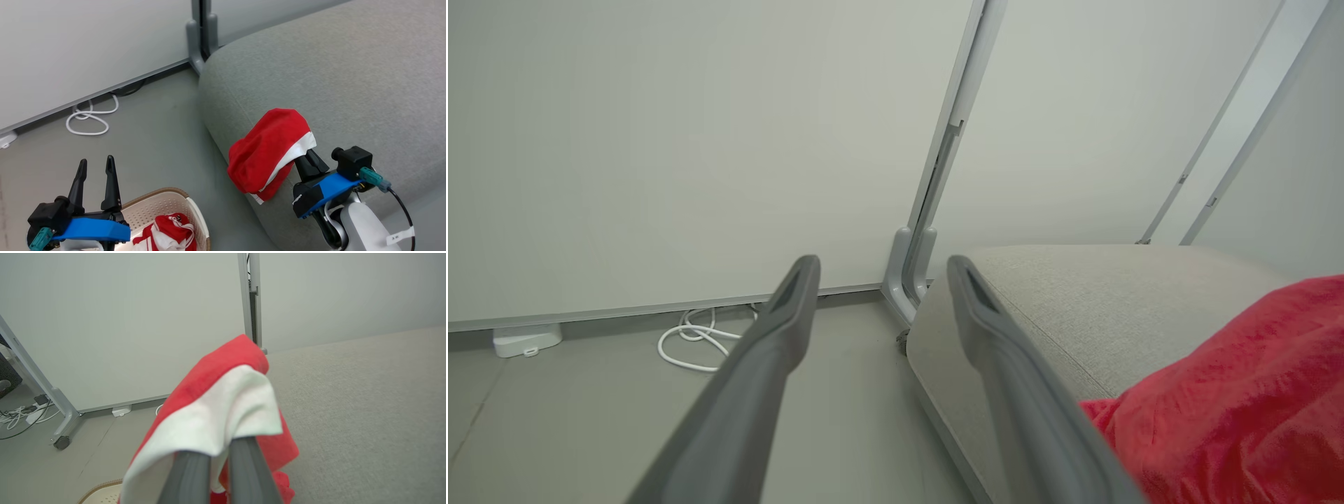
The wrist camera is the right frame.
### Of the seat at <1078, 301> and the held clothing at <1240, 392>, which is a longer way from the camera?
Farther: the seat

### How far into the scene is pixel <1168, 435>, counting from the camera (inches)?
Maybe 8.2 in.

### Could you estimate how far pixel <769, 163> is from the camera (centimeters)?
Its depth is about 59.4 cm.

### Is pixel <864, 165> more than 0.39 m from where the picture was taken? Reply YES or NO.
YES

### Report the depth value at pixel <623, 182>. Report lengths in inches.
Pixel <623, 182> sits about 20.0 in away.

